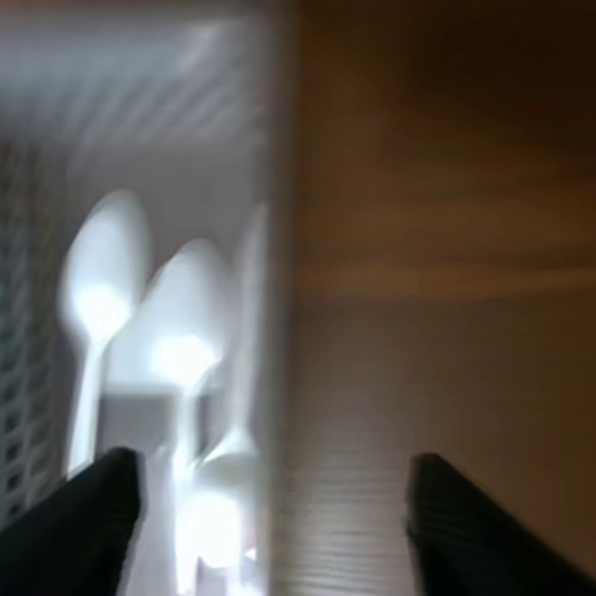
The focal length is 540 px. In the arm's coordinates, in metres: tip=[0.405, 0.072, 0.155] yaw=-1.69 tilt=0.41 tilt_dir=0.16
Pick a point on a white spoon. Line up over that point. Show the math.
White spoon: at (106, 262)
Where the gripper would land: (316, 354)
Error right in the picture ≈ -0.104 m
Error up in the picture ≈ 0.045 m
Picture right, in the arm's axes = (cos(yaw), sin(yaw)) = (cos(-1.69), sin(-1.69)) = (-0.119, -0.993)
Picture up, in the arm's axes = (-sin(yaw), cos(yaw)) = (0.993, -0.119)
Move = error right * picture right + error up * picture up = -0.104 * (-0.119, -0.993) + 0.045 * (0.993, -0.119) = (0.057, 0.098) m
New position = tip + move = (0.405, 0.072) + (0.057, 0.098) = (0.462, 0.170) m
Distance to move = sqrt(0.057^2 + 0.098^2) = 0.113 m
Already lined up (within 0.02 m)? 0.113 >= 0.02, so no
